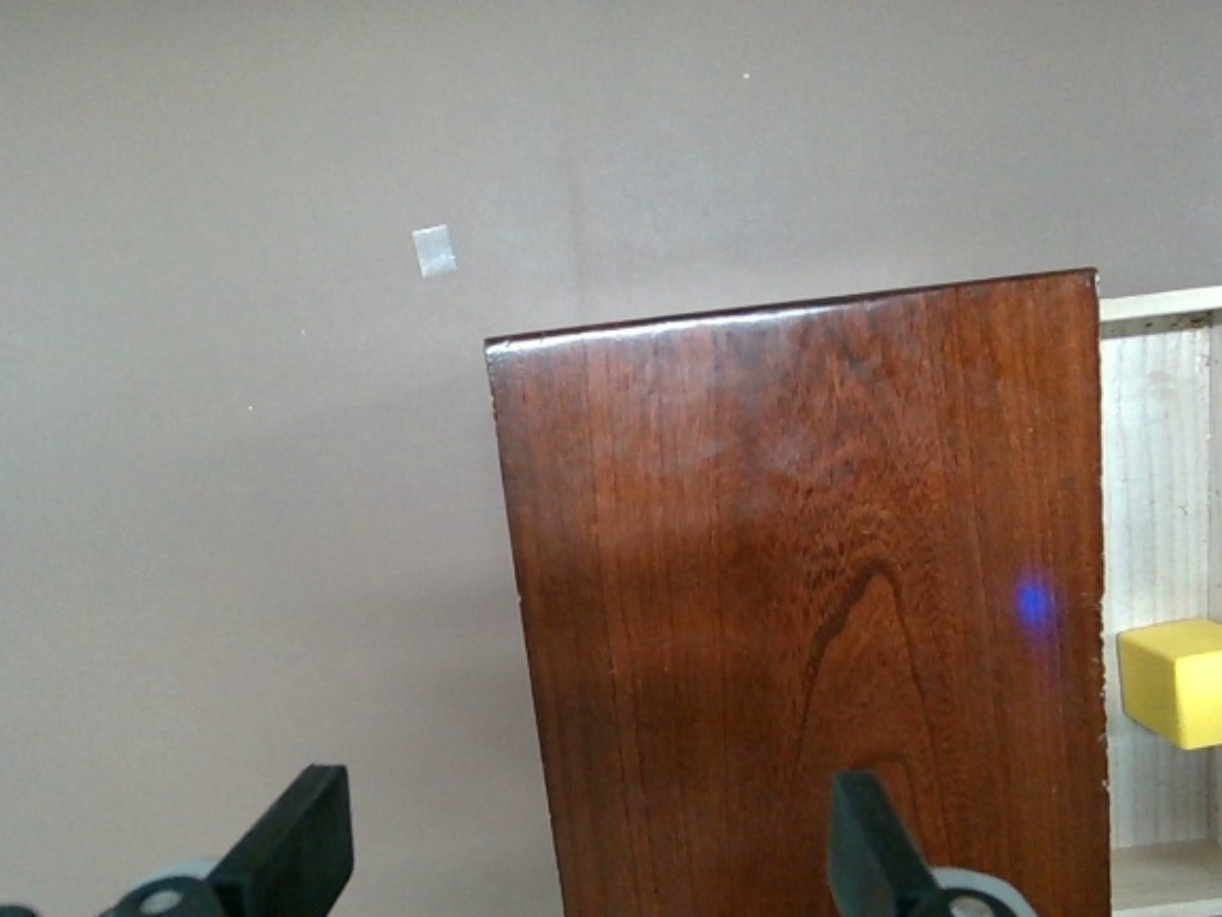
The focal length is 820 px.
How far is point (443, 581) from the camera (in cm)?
57.7
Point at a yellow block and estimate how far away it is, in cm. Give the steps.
Position in the image: (1195, 676)
Edges: (1191, 619), (1204, 745)
Size in the image = √((1204 - 1191)² + (745 - 619)²) = 127 px
Physical size ≈ 6.8 cm
Depth = focal length × physical size / size in the image = 820 × 6.8 / 127 = 43.9 cm
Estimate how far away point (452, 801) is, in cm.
60.5
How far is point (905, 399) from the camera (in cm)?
34.4
